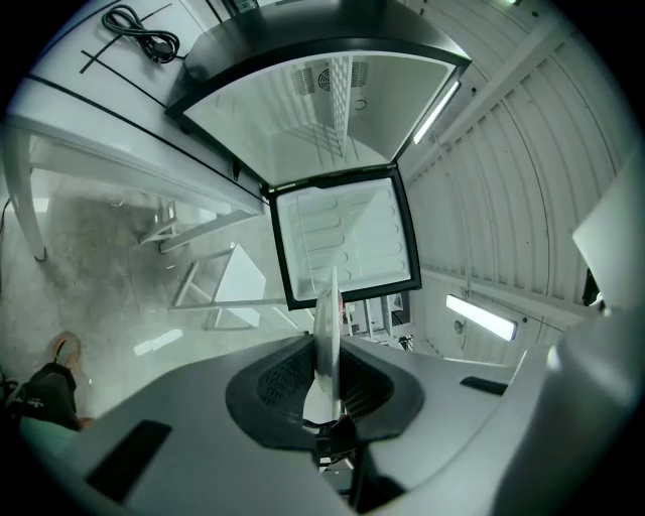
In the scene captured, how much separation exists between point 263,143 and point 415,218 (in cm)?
354.3

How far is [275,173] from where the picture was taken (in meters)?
0.466

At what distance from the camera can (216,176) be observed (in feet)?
0.915

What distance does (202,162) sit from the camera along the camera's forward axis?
23.2 centimetres

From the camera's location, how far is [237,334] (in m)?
1.210

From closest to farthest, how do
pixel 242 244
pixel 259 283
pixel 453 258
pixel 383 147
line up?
1. pixel 383 147
2. pixel 259 283
3. pixel 242 244
4. pixel 453 258

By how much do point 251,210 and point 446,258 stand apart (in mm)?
2991

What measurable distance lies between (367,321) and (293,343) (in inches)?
132.76

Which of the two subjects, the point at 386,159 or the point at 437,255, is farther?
the point at 437,255

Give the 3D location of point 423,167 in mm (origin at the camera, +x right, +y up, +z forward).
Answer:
(1805, 1645, 2157)

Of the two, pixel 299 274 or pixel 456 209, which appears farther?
pixel 456 209

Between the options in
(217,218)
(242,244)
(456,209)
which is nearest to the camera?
(217,218)

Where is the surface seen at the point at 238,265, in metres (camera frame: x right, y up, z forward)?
(-0.490, -0.029, 0.836)

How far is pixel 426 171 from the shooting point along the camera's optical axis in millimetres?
2213

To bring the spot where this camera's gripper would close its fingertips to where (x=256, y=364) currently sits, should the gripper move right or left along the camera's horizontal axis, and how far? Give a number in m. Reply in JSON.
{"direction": "left", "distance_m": 0.040}

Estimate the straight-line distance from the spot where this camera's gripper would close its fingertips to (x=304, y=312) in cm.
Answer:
55.4

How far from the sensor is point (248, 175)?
0.402 metres

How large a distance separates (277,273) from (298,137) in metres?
2.138

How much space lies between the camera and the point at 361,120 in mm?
414

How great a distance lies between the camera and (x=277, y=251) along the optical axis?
469mm

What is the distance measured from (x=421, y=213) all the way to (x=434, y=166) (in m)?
1.004

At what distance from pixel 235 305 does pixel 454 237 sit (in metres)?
2.872

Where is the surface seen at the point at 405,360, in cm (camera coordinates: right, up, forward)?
(4.4, -5.2, 6.5)

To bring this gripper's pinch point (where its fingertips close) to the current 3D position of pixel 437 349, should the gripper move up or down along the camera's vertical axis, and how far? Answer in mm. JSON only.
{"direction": "down", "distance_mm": 1869}

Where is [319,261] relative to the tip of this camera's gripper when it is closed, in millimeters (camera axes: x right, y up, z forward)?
(-13, 51, 370)

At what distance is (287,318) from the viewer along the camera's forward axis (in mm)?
698

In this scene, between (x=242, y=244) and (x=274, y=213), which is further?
(x=242, y=244)
